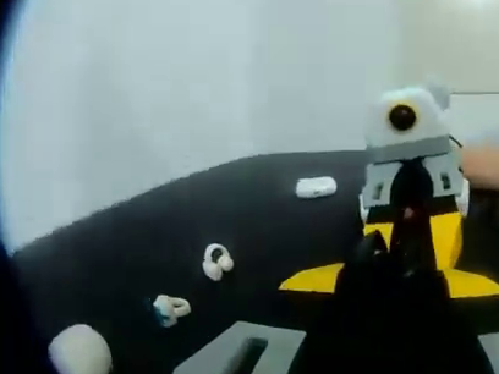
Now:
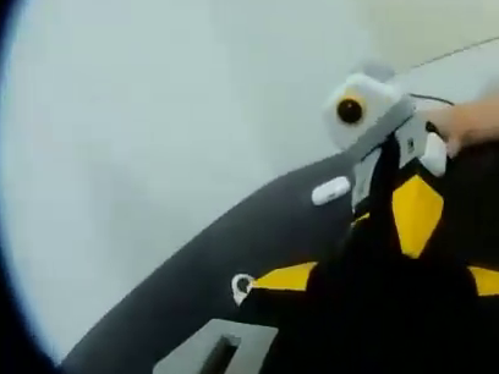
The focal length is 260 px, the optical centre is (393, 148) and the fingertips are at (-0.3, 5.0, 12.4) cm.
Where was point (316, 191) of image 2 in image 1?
[300, 183]
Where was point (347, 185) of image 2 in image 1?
[334, 186]
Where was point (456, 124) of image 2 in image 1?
[465, 165]
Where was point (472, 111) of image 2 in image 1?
[479, 158]
